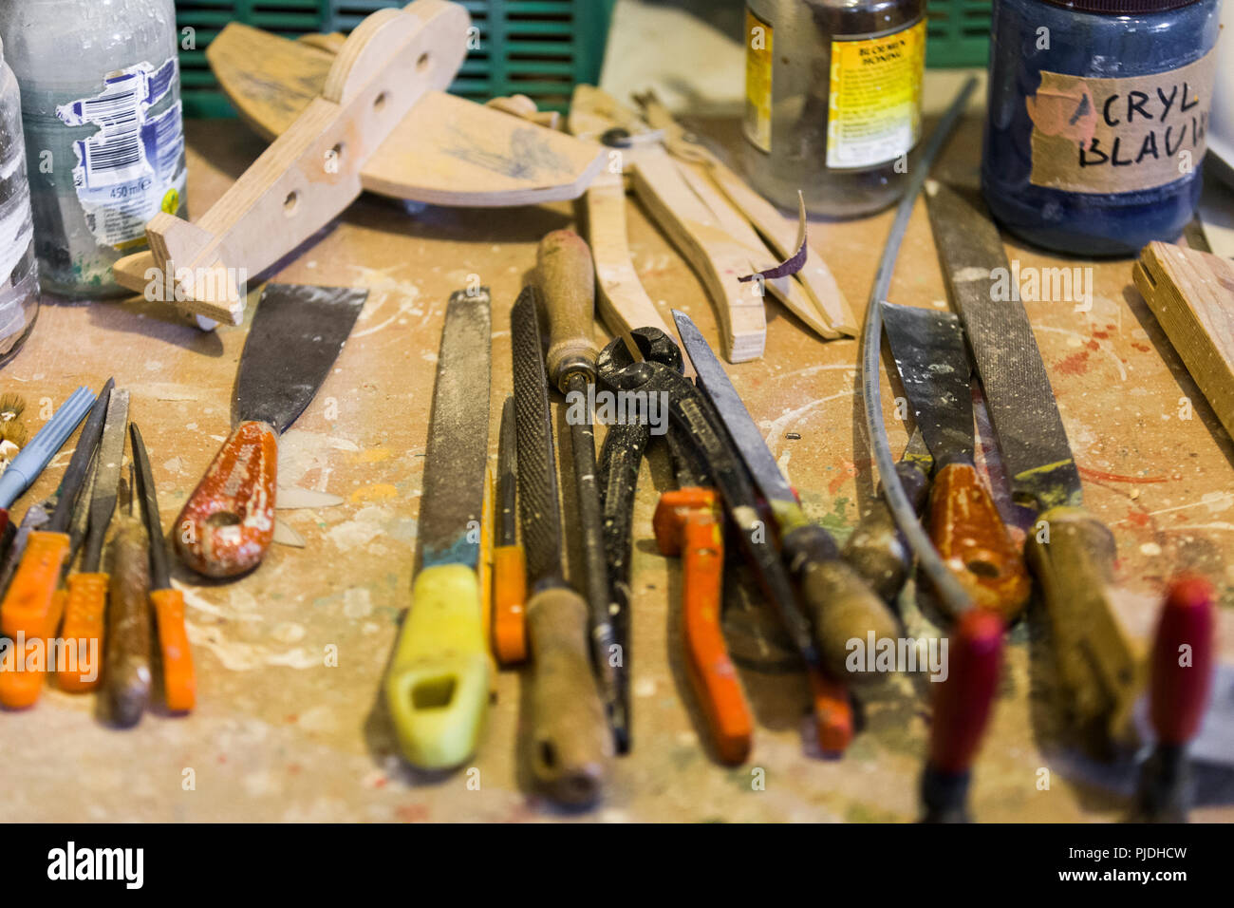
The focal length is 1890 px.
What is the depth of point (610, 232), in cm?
107.4
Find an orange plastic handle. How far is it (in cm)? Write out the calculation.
Location: (701, 616)
Edge pixels: (682, 491), (733, 763)
Span in pixels = √((733 − 682)² + (763 − 491)²) = 277 px
Actual span ≈ 11.5 cm
Depth = focal length × actual span / span in pixels = 1890 × 11.5 / 277 = 78.5 cm
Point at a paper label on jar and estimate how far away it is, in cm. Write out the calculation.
Location: (1121, 130)
Edge pixels: (1032, 147), (1207, 110)
Span in pixels = √((1207 − 1032)² + (147 − 110)²) = 179 px
Actual span ≈ 9.6 cm
Depth = focal length × actual span / span in pixels = 1890 × 9.6 / 179 = 101.4 cm
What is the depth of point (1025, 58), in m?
1.013
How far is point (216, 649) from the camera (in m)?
0.817
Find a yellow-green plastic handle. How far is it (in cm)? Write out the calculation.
Location: (439, 671)
Edge pixels: (432, 767), (447, 565)
Span in pixels = √((447 − 432)² + (767 − 565)²) = 203 px
Actual span ≈ 8.1 cm
Depth = focal length × actual span / span in pixels = 1890 × 8.1 / 203 = 75.4 cm
